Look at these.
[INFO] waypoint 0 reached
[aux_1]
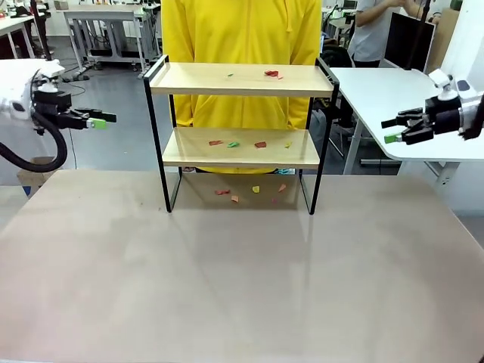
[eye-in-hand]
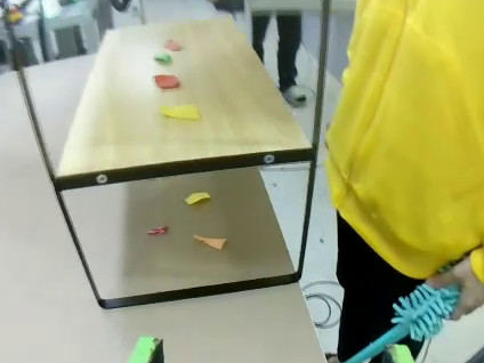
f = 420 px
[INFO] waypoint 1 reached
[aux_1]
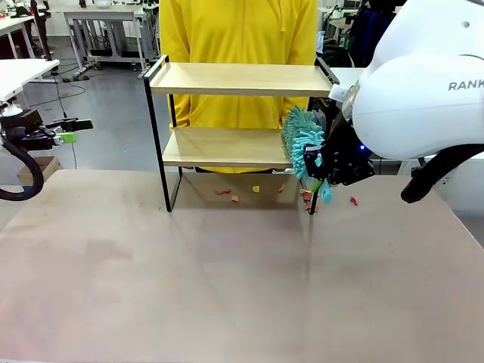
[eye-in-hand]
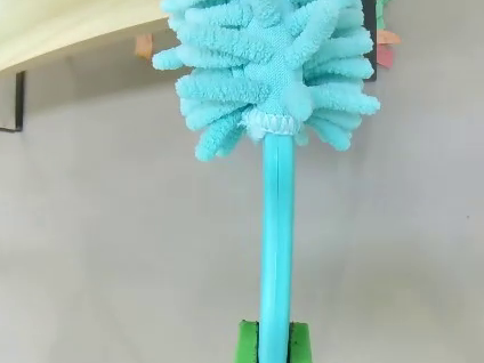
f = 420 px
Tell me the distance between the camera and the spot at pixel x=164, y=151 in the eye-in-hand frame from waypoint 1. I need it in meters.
The camera is 0.410 metres from the spot at pixel x=164, y=151 in the eye-in-hand frame from waypoint 1.
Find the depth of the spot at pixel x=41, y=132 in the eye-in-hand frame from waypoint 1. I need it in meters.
About 0.482 metres.
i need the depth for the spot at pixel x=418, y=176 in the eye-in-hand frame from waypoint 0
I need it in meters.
Depth: 0.464 metres.
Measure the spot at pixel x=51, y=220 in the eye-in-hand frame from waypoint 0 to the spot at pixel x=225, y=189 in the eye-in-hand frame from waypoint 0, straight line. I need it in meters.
roughly 0.250 metres
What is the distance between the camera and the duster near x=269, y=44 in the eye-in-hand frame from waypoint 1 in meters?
I'd estimate 0.126 metres.
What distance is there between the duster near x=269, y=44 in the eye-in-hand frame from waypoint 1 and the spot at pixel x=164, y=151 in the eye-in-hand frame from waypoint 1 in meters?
Around 0.297 metres.
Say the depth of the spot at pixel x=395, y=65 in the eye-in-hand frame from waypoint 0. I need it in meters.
It's about 0.450 metres away.
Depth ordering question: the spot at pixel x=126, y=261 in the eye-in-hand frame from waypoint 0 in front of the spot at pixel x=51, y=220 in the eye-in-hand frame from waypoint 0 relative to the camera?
Yes.
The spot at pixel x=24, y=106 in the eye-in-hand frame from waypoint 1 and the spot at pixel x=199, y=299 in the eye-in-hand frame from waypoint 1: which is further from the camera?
The spot at pixel x=24, y=106 in the eye-in-hand frame from waypoint 1.
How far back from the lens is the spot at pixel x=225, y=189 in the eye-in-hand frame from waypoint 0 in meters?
Looks like 0.538 metres.
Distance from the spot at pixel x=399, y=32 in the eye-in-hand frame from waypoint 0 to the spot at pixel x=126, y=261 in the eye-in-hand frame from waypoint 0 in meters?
Roughly 0.407 metres in a straight line.
